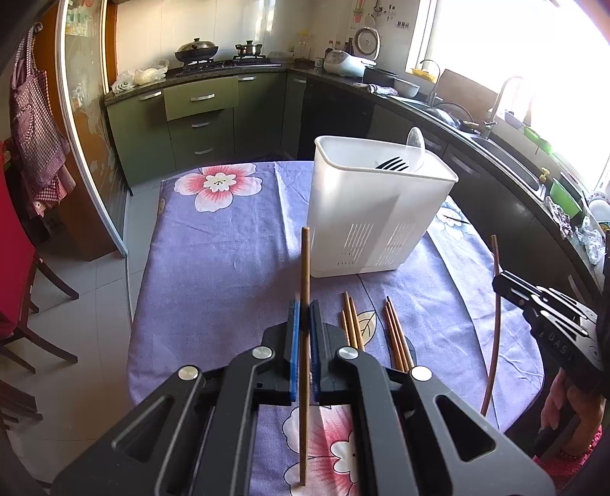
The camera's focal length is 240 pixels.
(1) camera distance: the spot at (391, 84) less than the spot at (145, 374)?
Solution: nope
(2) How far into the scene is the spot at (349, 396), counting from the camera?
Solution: Roughly 2.6 inches from the viewpoint.
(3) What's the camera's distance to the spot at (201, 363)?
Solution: 8.0 inches.
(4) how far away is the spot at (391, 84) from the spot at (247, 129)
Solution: Straight line: 41.7 inches.
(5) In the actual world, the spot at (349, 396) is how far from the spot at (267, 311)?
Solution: Approximately 7.7 inches.
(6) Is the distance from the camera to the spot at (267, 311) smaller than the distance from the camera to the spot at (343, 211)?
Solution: nope
